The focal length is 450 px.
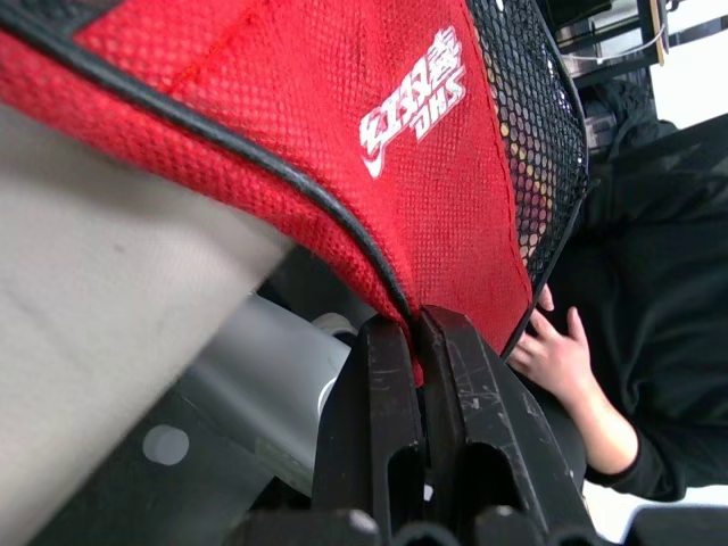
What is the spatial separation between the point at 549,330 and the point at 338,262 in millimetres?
603

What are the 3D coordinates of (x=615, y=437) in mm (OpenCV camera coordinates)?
(351, 226, 617)

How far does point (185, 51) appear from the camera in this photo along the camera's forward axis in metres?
0.06

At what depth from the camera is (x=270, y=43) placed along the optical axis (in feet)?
0.23

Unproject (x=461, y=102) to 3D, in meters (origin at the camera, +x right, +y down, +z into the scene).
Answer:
(0.031, -0.055, 0.142)

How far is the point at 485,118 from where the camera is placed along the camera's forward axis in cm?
15.4

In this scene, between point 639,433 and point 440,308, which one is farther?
point 639,433

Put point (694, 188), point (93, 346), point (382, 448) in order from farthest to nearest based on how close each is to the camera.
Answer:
point (694, 188) → point (93, 346) → point (382, 448)

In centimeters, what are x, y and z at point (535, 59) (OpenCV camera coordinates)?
(8.0, -10.1, 20.8)

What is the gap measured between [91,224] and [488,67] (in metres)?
0.15

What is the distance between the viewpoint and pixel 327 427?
6.8 centimetres

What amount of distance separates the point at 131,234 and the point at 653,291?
2.185 ft

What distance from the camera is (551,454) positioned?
0.06m

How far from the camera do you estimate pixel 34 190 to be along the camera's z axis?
3.07 inches

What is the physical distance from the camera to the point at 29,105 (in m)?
0.06

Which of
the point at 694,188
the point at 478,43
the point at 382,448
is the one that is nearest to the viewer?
the point at 382,448

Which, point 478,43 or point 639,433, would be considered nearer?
point 478,43

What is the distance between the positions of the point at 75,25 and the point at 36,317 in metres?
0.05

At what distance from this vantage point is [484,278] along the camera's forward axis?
0.500 feet

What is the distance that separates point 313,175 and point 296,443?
24.7cm

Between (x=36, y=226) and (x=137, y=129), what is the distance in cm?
3.5

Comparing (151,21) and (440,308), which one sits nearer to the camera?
(151,21)

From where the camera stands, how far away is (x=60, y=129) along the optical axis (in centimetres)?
6.6
